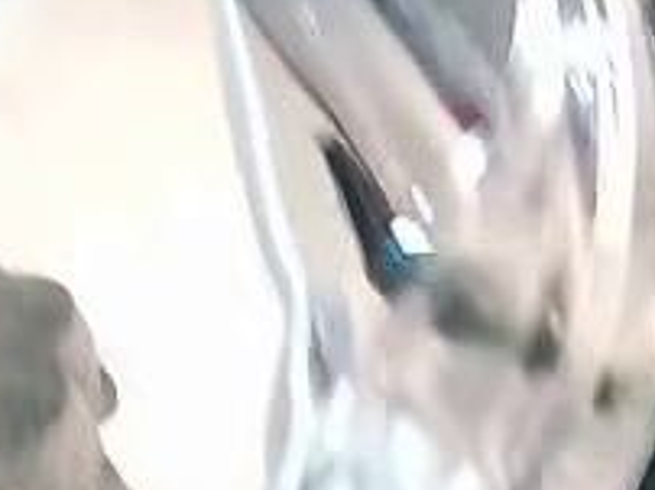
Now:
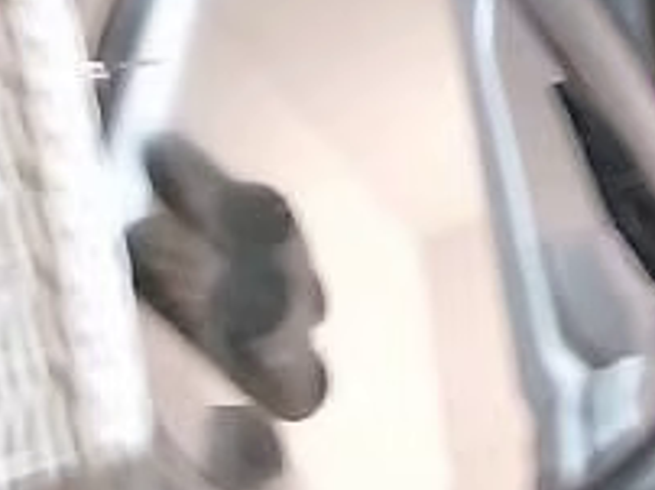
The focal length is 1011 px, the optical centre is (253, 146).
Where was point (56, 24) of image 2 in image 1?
out of view
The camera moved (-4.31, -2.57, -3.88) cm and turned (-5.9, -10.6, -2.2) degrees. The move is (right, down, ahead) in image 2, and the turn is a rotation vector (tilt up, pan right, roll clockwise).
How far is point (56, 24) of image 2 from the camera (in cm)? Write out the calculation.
Same point in image 1: out of view, so can't triangulate
Estimated depth ≈ 26.3 cm
